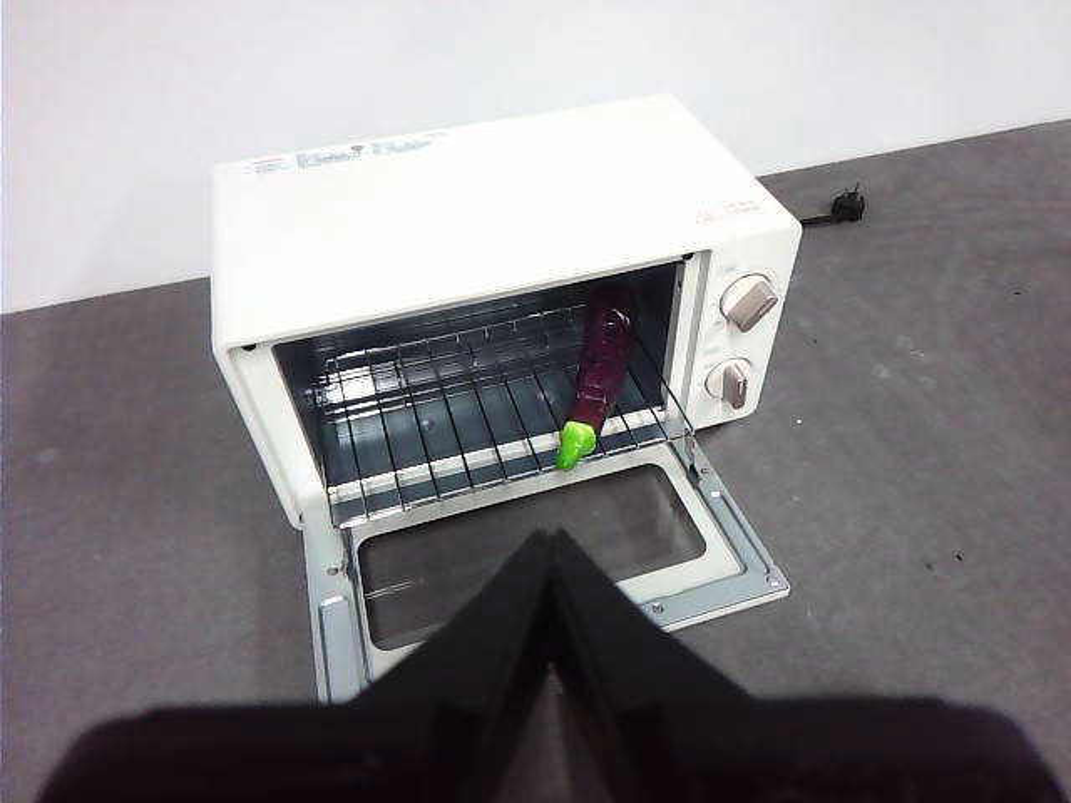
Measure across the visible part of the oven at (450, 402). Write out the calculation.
True size ≈ 35.5 cm
Opposite edges: (253, 437), (772, 346)
Size in the image = √((772 - 253)² + (437 - 346)²) = 527 px
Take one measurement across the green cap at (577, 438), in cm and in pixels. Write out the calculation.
True size ≈ 3.1 cm
Opposite edges: (573, 467), (581, 421)
Size in the image = √((581 - 573)² + (467 - 421)²) = 47 px
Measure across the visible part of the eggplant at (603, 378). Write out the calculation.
True size ≈ 3.3 cm
Opposite edges: (578, 373), (624, 383)
Size in the image = √((624 - 578)² + (383 - 373)²) = 47 px
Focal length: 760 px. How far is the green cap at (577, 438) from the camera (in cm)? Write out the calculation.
Depth = focal length × true size / size in the image = 760 × 3.1 / 47 = 50.1 cm
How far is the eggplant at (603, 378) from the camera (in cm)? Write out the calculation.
Depth = focal length × true size / size in the image = 760 × 3.3 / 47 = 53.4 cm
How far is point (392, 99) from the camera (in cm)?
73.5
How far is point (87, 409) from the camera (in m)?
0.668
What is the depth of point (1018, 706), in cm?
46.7
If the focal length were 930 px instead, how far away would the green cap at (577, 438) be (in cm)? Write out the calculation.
Depth = focal length × true size / size in the image = 930 × 3.1 / 47 = 61.3 cm
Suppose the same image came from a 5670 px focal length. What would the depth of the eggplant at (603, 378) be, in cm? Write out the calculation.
Depth = focal length × true size / size in the image = 5670 × 3.3 / 47 = 398.1 cm
